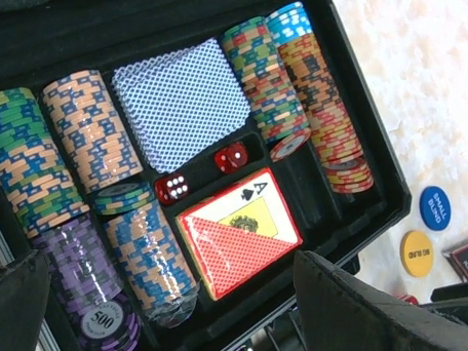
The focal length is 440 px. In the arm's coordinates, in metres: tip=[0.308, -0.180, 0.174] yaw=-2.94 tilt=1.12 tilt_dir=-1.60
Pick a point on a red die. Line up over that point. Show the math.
Red die: pixel (170, 187)
Spot straight below the gripper: (85, 275)
Gap right in the image ≈ 0.063 m
Gap up in the image ≈ 0.062 m
Image right, in the arm's axes = (cos(yaw), sin(yaw)) = (cos(-2.94), sin(-2.94)) = (-0.980, -0.200)
Image up, in the arm's axes = (-sin(yaw), cos(yaw)) = (0.200, -0.980)
Move = gap right × image right + gap up × image up = 0.063 × (-0.980, -0.200) + 0.062 × (0.200, -0.980) = (-0.049, -0.073) m
Goal = tip + move = (0.308, -0.180) + (-0.049, -0.073) = (0.259, -0.253) m
Distance to move = √((-0.049)² + (-0.073)²) = 0.088 m
Already lined up (within 0.02 m)? 0.088 ≥ 0.02, so no
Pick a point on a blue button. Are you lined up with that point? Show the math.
Blue button: pixel (433, 197)
Spot straight below the gripper: (85, 275)
Gap right in the image ≈ 0.389 m
Gap up in the image ≈ 0.091 m
Image right, in the arm's axes = (cos(yaw), sin(yaw)) = (cos(-2.94), sin(-2.94)) = (-0.980, -0.200)
Image up, in the arm's axes = (-sin(yaw), cos(yaw)) = (0.200, -0.980)
Move = gap right × image right + gap up × image up = 0.389 × (-0.980, -0.200) + 0.091 × (0.200, -0.980) = (-0.363, -0.167) m
Goal = tip + move = (0.308, -0.180) + (-0.363, -0.167) = (-0.055, -0.347) m
Distance to move = √((-0.363)² + (-0.167)²) = 0.400 m
Lined up (within 0.02 m)? 0.400 ≥ 0.02, so no
